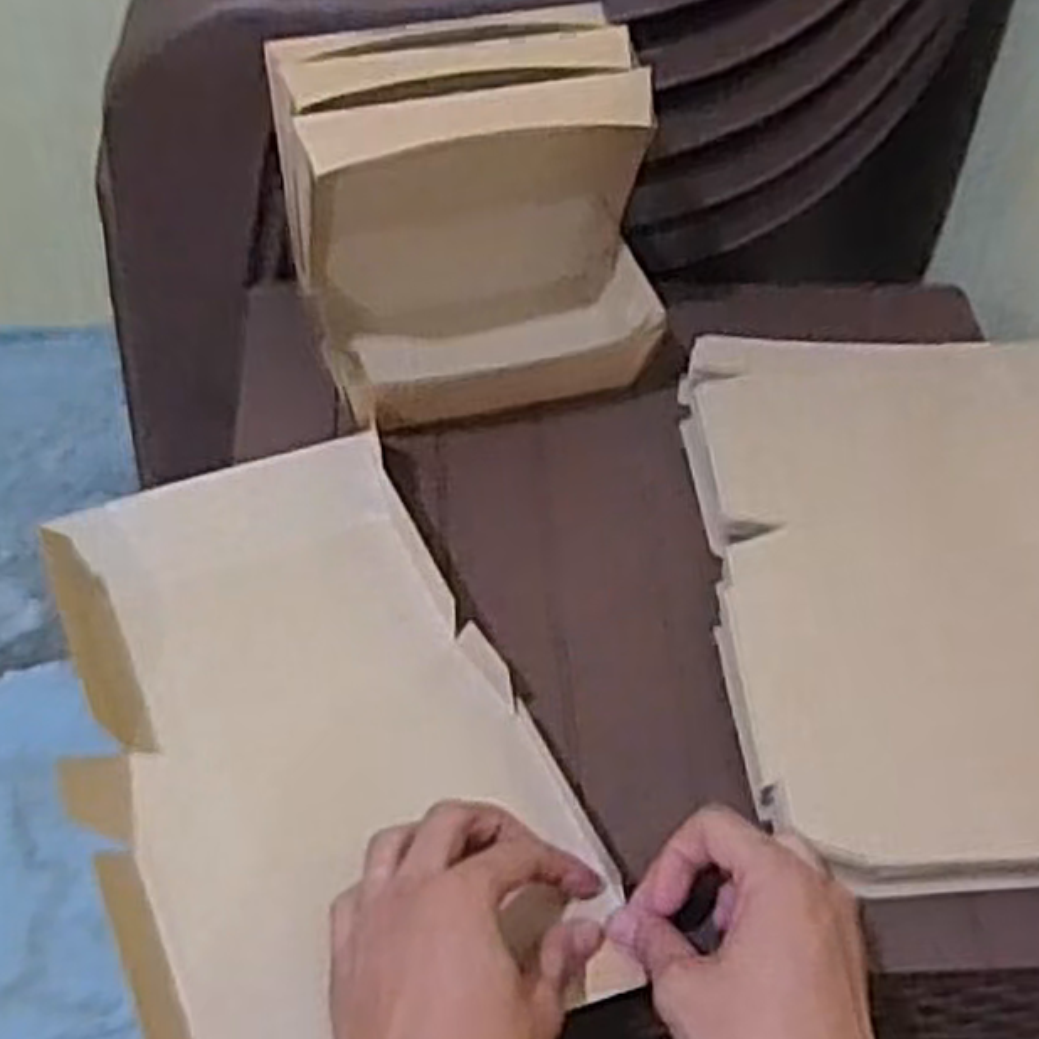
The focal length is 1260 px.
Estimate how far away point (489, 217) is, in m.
0.61
